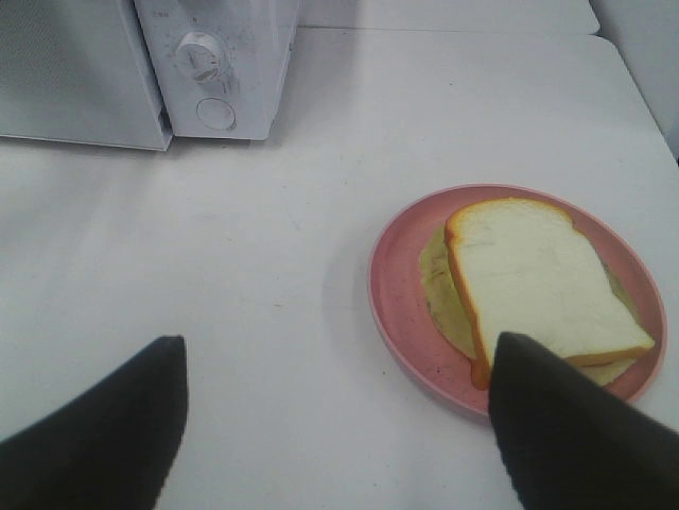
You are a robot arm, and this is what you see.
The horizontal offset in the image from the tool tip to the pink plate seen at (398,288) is 2.0 inches right.
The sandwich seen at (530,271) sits 11.2 inches from the gripper's fingertips.
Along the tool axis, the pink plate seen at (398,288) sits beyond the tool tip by 10.7 inches.
